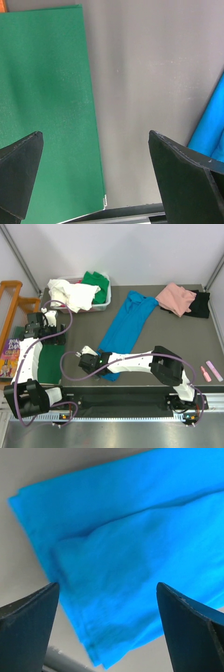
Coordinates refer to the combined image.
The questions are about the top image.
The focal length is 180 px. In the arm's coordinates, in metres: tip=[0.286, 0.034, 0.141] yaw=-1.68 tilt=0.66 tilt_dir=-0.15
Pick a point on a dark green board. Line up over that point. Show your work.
Dark green board: at (17, 93)
Going straight down, the gripper lands at: (93, 109)
Offset right in the picture ≈ -0.094 m
Offset up in the picture ≈ 0.026 m
Picture right, in the arm's axes = (cos(yaw), sin(yaw)) = (cos(-1.68), sin(-1.68)) = (-0.109, -0.994)
Picture up, in the arm's axes = (-sin(yaw), cos(yaw)) = (0.994, -0.109)
Move = offset right × picture right + offset up × picture up = -0.094 × (-0.109, -0.994) + 0.026 × (0.994, -0.109) = (0.036, 0.091) m
Target = tip + move = (0.286, 0.034) + (0.036, 0.091) = (0.322, 0.125) m
Length of the move = √(0.036² + 0.091²) = 0.098 m
Lined up before moving (within 0.02 m)? 0.098 ≥ 0.02, so no
